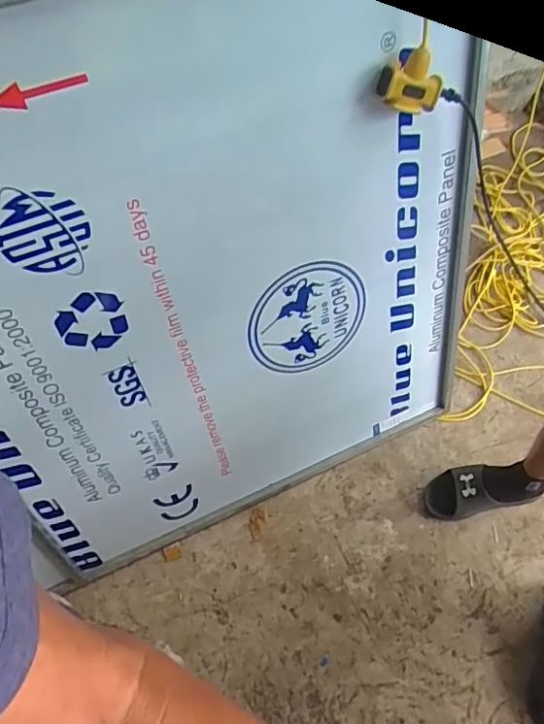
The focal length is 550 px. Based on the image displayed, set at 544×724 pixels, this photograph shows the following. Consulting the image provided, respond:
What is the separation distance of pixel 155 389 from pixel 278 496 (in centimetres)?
48.2

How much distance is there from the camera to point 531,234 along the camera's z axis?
1.72 m

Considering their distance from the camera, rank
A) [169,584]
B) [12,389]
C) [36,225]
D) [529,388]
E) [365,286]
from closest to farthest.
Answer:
[36,225]
[12,389]
[365,286]
[169,584]
[529,388]

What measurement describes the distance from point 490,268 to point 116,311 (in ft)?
4.00

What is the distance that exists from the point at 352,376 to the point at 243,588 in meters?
0.53

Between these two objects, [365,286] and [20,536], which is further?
[365,286]

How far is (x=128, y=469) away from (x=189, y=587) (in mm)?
330

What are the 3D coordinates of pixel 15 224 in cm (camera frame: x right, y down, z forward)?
(-32.6, -17.4, 69.3)

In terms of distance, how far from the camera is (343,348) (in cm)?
113.0

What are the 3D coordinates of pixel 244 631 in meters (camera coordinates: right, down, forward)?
(-0.059, 0.578, 1.172)

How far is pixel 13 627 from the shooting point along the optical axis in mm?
207

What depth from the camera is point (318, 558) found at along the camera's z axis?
1.25 meters

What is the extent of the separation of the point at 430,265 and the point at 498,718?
911 mm

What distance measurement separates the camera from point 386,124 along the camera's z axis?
873 mm

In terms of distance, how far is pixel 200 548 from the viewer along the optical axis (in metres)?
1.26

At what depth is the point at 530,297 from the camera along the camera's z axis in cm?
160.5

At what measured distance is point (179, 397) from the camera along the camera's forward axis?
3.365ft

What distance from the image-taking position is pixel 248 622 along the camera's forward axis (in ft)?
3.88

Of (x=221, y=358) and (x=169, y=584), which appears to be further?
(x=169, y=584)

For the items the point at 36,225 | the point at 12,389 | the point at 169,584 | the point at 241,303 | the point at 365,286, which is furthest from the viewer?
the point at 169,584

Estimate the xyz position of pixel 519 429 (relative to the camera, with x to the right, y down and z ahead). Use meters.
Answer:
(0.627, 0.171, 1.386)

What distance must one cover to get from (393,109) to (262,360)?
0.49 m

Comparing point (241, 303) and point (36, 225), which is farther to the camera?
point (241, 303)
